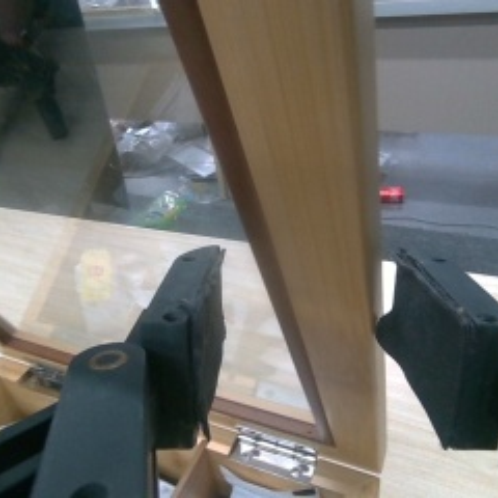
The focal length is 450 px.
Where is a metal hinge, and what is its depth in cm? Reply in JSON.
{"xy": [272, 453], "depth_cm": 20.3}
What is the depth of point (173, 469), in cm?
22.9
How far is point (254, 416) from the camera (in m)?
0.208
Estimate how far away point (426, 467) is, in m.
0.267
